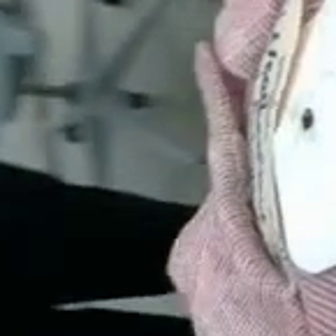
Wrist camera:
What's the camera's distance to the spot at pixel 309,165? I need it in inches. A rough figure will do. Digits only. 4
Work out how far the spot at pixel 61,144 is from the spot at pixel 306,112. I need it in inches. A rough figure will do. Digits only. 87
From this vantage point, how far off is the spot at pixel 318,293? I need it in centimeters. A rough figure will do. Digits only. 9
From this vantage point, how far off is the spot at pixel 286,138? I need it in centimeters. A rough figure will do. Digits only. 10
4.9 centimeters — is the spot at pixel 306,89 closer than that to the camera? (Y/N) N
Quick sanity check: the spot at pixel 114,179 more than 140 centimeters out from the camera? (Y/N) Y
